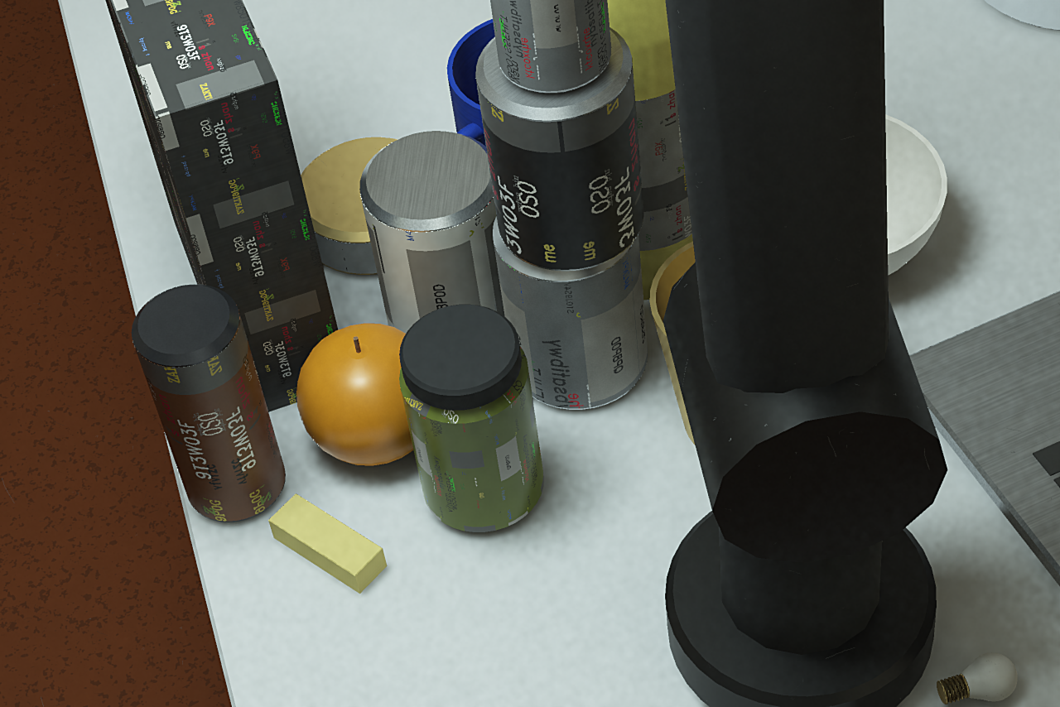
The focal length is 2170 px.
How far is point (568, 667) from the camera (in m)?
1.057
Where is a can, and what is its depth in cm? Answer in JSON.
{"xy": [209, 401], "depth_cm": 105.7}
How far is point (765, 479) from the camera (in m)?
0.877
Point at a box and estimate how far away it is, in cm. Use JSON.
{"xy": [230, 173], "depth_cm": 105.0}
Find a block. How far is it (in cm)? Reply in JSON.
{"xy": [328, 543], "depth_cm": 109.9}
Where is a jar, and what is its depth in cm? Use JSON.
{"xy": [471, 417], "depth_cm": 104.1}
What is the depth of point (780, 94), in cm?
74.2
